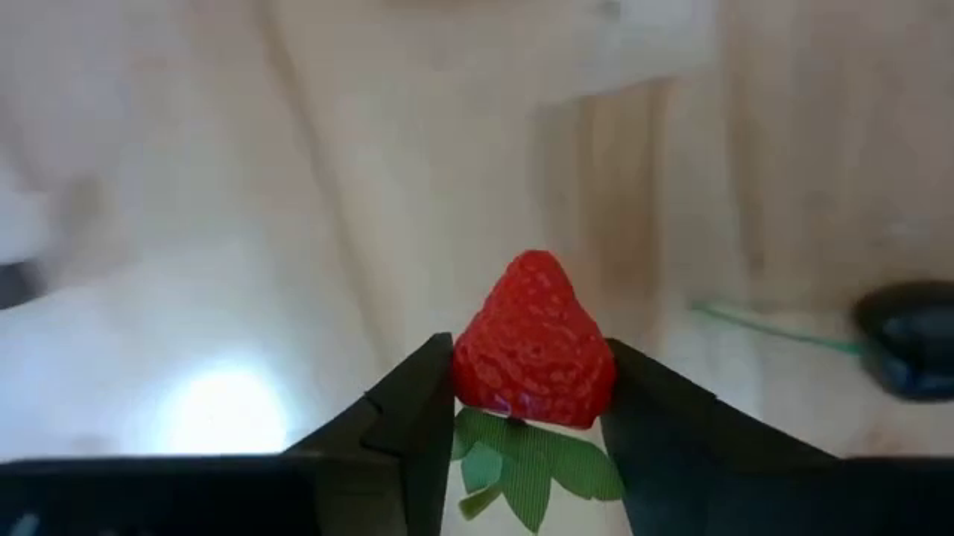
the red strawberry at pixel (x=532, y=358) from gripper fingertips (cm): 2.3
